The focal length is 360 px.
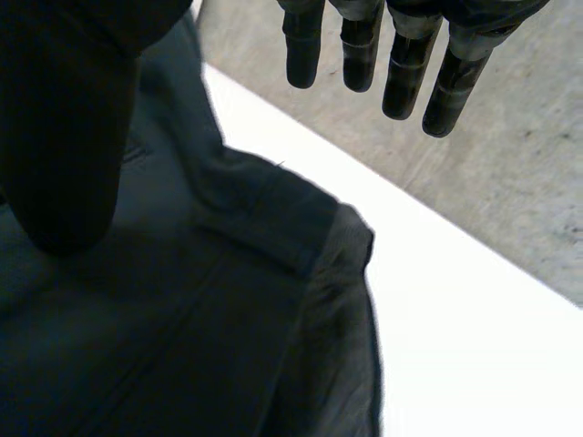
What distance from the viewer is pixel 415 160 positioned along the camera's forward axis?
1.787ft

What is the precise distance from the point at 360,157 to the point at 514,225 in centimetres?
24.4

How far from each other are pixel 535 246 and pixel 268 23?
579 millimetres

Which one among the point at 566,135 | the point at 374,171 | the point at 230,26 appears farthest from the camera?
the point at 230,26

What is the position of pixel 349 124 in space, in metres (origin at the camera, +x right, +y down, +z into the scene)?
(0.102, -0.153, 0.601)

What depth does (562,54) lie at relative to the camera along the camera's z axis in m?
0.43

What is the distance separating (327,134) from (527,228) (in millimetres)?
334

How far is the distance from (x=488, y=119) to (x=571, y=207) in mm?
149

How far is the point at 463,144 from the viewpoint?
50.4 cm

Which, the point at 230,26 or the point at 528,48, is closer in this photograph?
the point at 528,48

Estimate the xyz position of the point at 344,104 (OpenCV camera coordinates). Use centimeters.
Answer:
(9.5, -18.7, 60.1)

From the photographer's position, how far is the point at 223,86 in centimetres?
67.9

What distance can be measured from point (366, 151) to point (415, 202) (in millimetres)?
120

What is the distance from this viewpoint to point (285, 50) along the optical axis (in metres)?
0.66

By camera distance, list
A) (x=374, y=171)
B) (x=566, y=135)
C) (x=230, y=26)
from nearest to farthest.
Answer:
1. (x=566, y=135)
2. (x=374, y=171)
3. (x=230, y=26)

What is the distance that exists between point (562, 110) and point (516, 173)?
8.8 centimetres

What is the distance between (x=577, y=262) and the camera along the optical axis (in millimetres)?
444

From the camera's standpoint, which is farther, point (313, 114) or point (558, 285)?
point (313, 114)

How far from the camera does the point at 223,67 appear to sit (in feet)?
2.46

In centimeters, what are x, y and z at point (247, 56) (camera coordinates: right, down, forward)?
(-8.1, -31.6, 71.1)

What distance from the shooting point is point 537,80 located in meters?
0.45

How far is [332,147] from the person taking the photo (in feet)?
1.99
